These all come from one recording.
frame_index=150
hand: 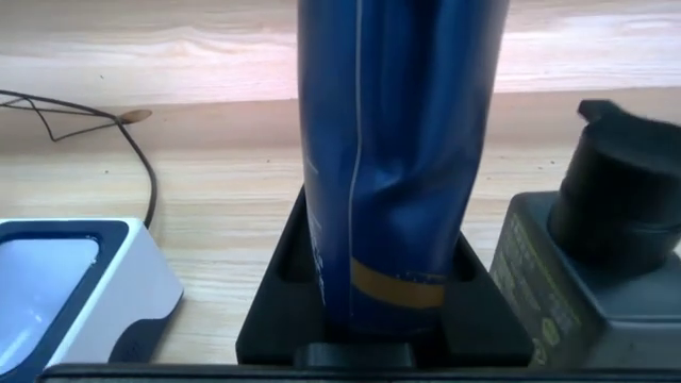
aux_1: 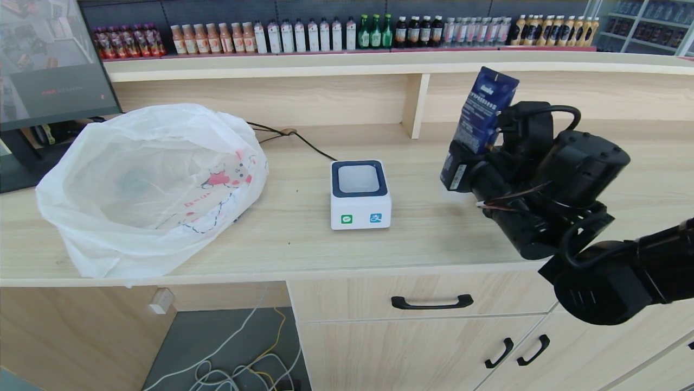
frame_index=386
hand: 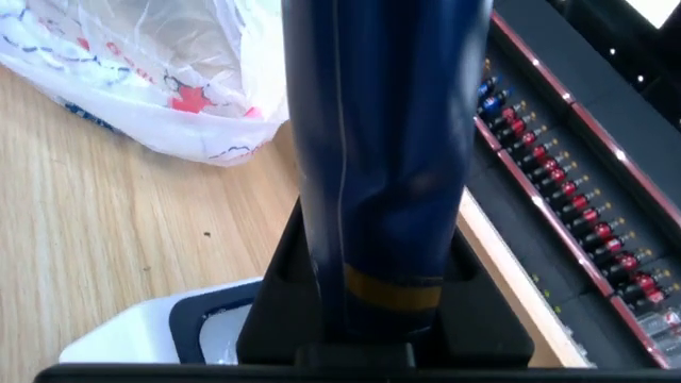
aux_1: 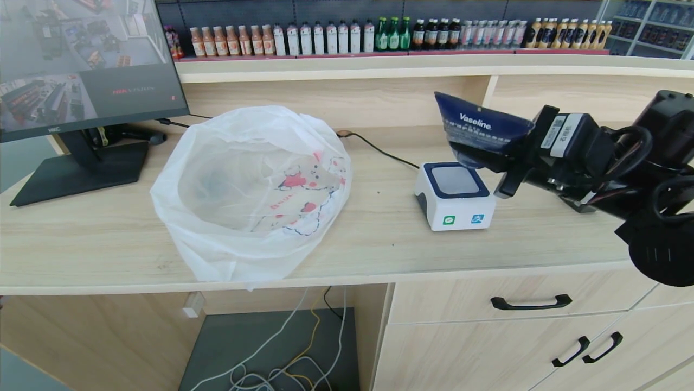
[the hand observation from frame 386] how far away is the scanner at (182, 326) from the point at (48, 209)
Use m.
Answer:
0.122 m
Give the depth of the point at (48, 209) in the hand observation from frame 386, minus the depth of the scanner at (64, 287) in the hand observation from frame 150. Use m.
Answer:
0.040 m
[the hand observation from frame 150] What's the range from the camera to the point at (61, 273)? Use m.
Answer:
0.168 m
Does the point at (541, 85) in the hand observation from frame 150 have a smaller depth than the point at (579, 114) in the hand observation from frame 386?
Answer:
yep
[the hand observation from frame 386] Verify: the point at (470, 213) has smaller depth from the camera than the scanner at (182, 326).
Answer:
nope
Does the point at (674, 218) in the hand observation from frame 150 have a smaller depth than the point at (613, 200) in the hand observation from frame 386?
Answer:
yep
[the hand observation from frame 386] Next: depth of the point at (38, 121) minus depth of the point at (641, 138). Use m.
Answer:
-1.481 m
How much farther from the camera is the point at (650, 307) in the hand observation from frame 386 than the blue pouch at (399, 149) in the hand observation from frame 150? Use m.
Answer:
1.475 m
